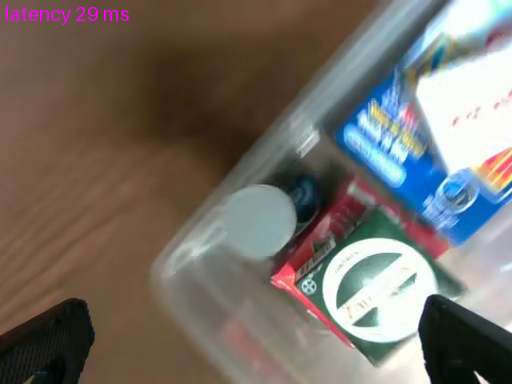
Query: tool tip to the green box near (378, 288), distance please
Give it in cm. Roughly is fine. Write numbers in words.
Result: Eleven centimetres.
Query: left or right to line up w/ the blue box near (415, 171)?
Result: Right.
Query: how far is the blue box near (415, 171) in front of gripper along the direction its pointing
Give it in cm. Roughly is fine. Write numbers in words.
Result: Twelve centimetres.
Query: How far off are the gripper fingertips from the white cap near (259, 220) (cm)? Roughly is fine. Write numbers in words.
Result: Six centimetres.
